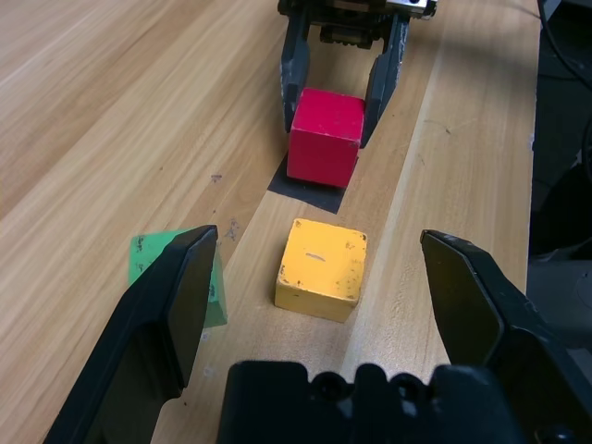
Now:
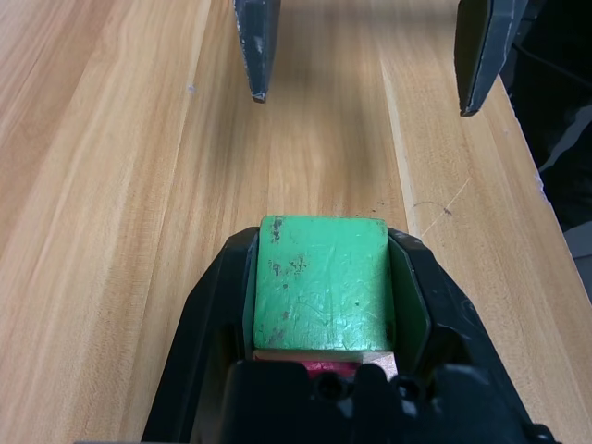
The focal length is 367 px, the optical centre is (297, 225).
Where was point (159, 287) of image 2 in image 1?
[233, 112]
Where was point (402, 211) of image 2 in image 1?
[414, 121]
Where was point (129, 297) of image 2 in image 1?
[213, 112]
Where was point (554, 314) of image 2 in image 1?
[497, 210]
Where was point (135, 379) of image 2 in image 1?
[202, 151]
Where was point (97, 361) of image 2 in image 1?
[183, 135]
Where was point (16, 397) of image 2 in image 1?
[135, 137]
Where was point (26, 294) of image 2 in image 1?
[154, 92]
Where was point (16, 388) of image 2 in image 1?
[136, 133]
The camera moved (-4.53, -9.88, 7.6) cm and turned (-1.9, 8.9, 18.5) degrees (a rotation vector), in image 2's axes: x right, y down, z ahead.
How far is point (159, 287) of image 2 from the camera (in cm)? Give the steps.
Match in image 1: (233, 112)
Lens distortion: small
Corrected for the turn = (233, 112) rotated by (1.9, -8.9, -18.5) degrees = (135, 130)
Disparity in y = 130 - 287 = -157 px
Pixels from centre = 130 - 225 = -95 px
Depth = (focal length · move down - pixels from centre · move ahead) / disparity = (367 · (-9.88) - (-95) · 7.6) / (-157) = (-3625.96 - (-722)) / (-157) = -2903.96 / (-157) = 18.5 cm
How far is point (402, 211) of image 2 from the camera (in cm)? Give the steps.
Match in image 1: (414, 121)
Lens distortion: small
Corrected for the turn = (414, 121) rotated by (1.9, -8.9, -18.5) degrees = (316, 89)
Disparity in y = 89 - 211 = -122 px
Pixels from centre = 89 - 225 = -136 px
Depth = (focal length · move down - pixels from centre · move ahead) / disparity = (367 · (-9.88) - (-136) · 7.6) / (-122) = (-3625.96 - (-1033.6)) / (-122) = -2592.36 / (-122) = 21.2 cm
